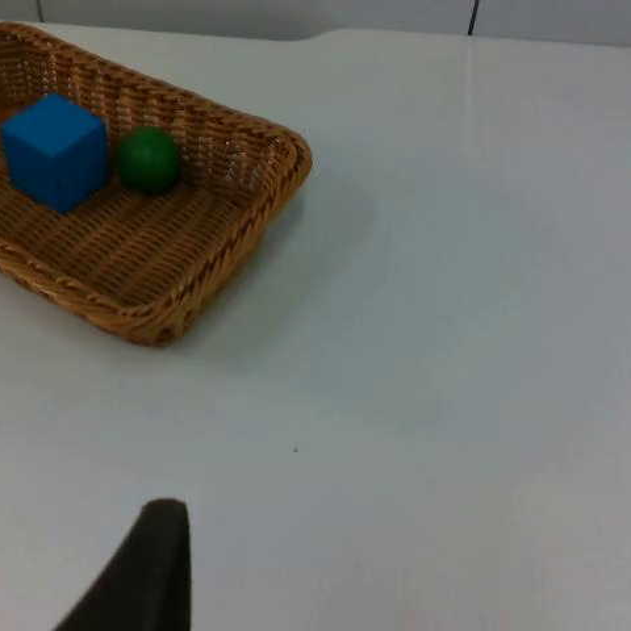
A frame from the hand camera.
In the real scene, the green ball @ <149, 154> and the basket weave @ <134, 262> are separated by 7.7 cm, point to point.
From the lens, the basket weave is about 52.9 cm away.
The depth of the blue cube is 52.4 cm.
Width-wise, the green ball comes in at 4.3 cm.
